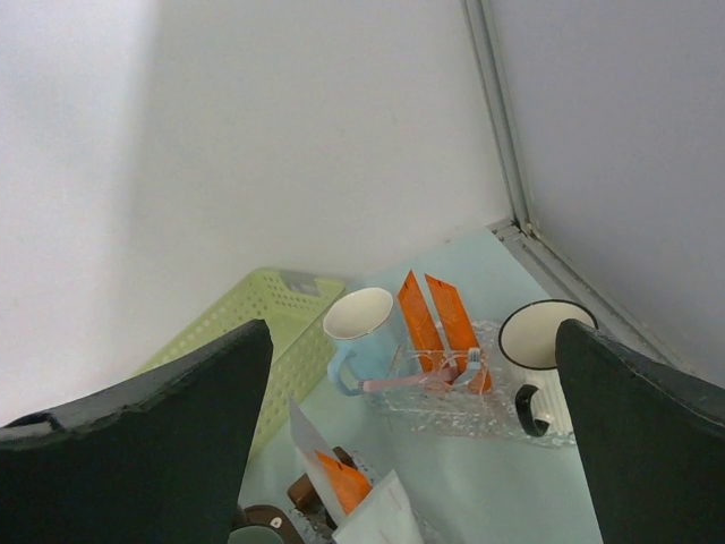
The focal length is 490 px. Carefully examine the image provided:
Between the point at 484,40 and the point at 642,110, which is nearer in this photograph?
the point at 642,110

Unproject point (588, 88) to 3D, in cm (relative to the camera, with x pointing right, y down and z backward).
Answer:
(23.1, -18.8, -47.6)

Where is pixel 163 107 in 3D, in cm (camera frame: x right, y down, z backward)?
(-25.9, -21.7, -67.0)

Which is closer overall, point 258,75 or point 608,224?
point 608,224

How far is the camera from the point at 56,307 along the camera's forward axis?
784 millimetres

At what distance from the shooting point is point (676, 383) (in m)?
0.088

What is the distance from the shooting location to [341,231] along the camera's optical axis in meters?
0.790

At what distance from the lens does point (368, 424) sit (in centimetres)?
54.8

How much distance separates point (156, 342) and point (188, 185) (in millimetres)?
282

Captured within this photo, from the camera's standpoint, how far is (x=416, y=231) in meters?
0.809

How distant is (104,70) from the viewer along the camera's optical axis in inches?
25.23

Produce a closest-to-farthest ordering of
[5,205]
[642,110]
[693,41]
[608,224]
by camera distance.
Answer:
[693,41] < [642,110] < [608,224] < [5,205]

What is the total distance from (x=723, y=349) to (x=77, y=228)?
31.99 inches

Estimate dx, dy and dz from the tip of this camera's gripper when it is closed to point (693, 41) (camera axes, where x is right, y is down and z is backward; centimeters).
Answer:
(21.8, -18.1, -17.1)

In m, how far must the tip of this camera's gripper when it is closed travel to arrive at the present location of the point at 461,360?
0.345

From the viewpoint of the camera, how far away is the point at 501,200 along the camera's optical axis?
31.64 inches

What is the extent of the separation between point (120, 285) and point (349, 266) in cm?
35.0

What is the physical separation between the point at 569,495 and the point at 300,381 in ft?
1.102

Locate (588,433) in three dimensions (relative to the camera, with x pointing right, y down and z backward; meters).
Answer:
(0.057, 0.041, -0.117)

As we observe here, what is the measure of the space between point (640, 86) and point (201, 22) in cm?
51.8

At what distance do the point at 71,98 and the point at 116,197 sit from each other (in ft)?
0.442

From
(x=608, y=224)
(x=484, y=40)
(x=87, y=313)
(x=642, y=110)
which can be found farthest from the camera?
(x=87, y=313)

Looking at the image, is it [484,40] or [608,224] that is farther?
[484,40]

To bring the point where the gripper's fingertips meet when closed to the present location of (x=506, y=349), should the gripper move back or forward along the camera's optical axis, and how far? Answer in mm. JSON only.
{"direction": "forward", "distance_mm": 285}

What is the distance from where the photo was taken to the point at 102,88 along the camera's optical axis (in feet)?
2.135

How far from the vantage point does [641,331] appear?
54.2 centimetres

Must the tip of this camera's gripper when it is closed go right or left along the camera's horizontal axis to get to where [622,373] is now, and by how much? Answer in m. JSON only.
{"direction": "right", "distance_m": 0.040}
